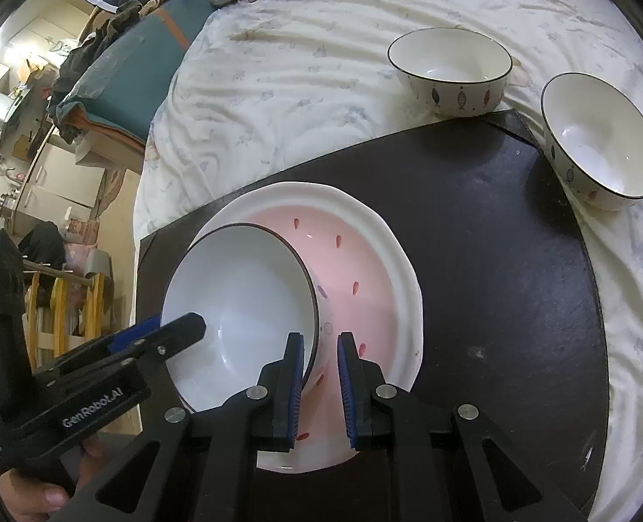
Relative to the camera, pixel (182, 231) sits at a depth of 0.295 m.
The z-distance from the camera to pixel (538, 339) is 0.131 m.
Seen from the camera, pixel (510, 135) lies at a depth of 0.172 m.
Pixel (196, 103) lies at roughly 0.372 m from the camera.
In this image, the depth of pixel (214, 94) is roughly 0.360 m.
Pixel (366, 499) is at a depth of 0.142 m.
